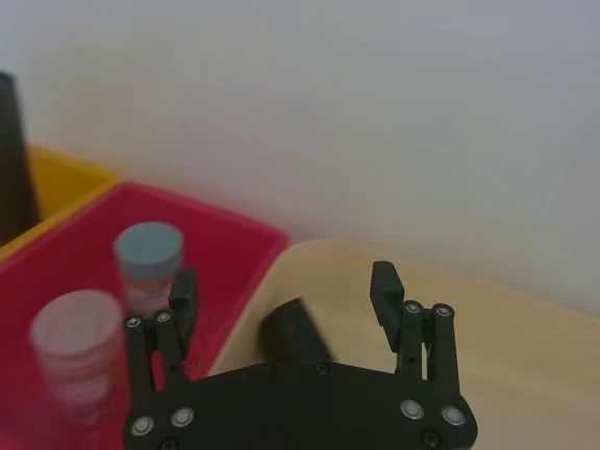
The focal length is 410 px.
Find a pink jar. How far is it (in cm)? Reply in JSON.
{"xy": [75, 330], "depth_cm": 23.5}
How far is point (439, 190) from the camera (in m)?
0.33
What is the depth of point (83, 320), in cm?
24.2
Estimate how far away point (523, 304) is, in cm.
31.3
